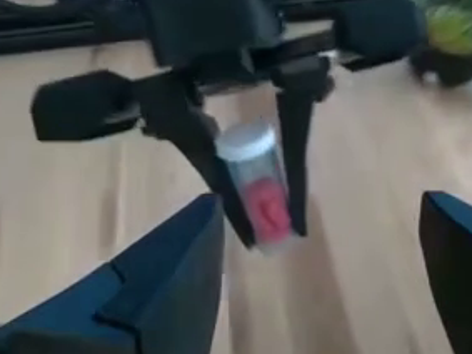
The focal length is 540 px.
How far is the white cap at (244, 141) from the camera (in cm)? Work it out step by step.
True size ≈ 2.8 cm
Edge pixels: (215, 148), (274, 136)
Size in pixels = √((274 − 215)² + (148 − 136)²) = 60 px
Depth = focal length × true size / size in pixels = 540 × 2.8 / 60 = 25.2 cm
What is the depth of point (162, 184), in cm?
50.1
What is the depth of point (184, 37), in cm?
21.6
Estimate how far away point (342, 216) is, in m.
0.471
